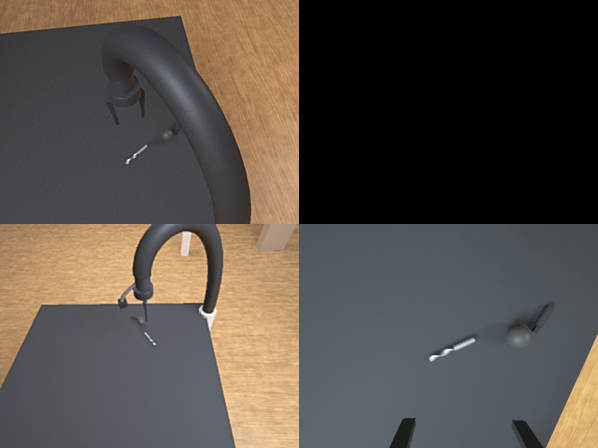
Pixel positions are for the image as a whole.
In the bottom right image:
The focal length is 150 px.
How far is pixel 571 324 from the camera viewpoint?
0.907 ft

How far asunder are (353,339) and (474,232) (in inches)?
10.58

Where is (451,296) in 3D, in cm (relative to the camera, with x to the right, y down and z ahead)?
(0.5, -6.6, 25.8)

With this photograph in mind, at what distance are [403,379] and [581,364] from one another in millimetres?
348

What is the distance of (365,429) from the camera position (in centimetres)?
32.6

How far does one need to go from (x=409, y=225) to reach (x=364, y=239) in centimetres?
7.1

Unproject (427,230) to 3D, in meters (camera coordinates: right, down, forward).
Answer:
(-0.031, -0.160, 0.231)

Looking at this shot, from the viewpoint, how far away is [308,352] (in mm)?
277

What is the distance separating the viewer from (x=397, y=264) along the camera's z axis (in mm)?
243

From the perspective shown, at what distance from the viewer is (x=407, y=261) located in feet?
0.79

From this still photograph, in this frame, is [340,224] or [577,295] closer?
[340,224]

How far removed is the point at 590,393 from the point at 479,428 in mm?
1216

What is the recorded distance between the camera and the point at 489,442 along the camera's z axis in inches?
13.57

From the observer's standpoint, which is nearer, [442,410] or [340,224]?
[340,224]

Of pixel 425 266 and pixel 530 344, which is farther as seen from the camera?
pixel 530 344

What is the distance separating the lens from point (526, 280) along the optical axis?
0.834ft

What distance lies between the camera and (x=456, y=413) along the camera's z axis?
12.65 inches
